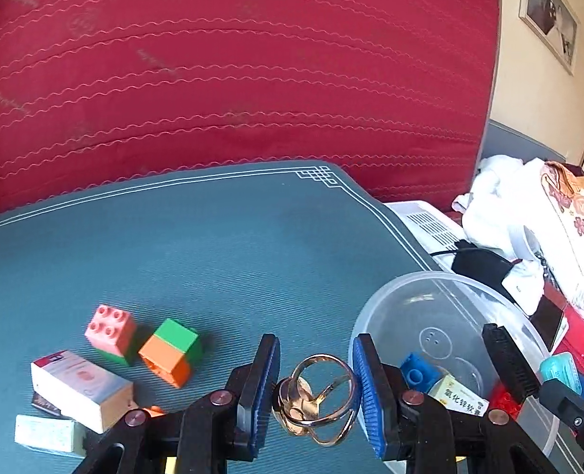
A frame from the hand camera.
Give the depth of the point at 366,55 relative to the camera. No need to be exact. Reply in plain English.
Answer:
Its depth is about 23 inches.
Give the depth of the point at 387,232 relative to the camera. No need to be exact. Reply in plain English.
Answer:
Approximately 16 inches.
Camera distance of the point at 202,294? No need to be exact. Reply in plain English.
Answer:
Somewhere near 11 inches.
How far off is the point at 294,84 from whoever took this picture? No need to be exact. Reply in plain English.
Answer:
The point at 294,84 sits about 22 inches away.
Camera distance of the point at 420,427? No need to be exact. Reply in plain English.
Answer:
The depth is 2 inches.
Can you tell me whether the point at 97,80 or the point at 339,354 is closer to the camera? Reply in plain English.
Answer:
The point at 339,354 is closest.
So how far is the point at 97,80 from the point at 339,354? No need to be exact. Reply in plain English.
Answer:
Best guess: 23 inches.
